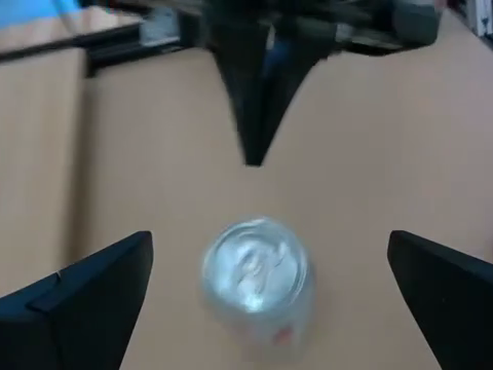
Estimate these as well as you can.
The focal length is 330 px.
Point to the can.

(253, 269)

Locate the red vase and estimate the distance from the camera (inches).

not in view

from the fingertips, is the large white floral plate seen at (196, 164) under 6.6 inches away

not in the image

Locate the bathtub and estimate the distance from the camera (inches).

no bathtub visible

